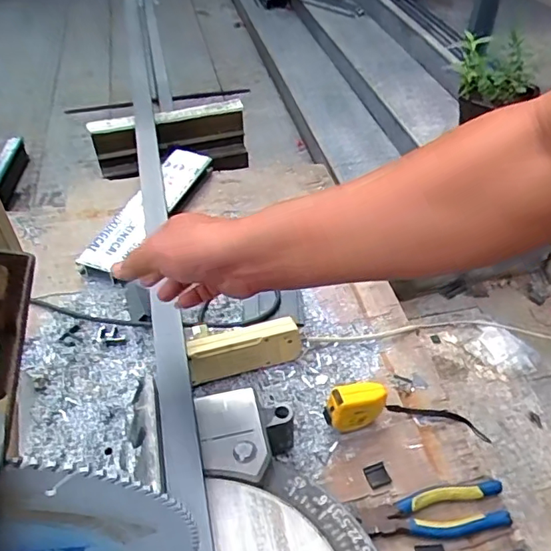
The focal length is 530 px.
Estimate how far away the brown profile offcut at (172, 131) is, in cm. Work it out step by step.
Edges: (96, 155), (244, 131)
True span parallel to the image plane ≈ 31.3 cm
Span in the image = √((244 − 96)² + (155 − 131)²) = 150 px
Depth = focal length × true span ÷ span in the image = 530 × 31.3 ÷ 150 = 110.6 cm
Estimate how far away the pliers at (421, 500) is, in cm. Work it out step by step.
Edges: (359, 514), (502, 491)
True span parallel to the image plane ≈ 15.6 cm
Span in the image = √((502 − 359)² + (514 − 491)²) = 145 px
Depth = focal length × true span ÷ span in the image = 530 × 15.6 ÷ 145 = 57.0 cm
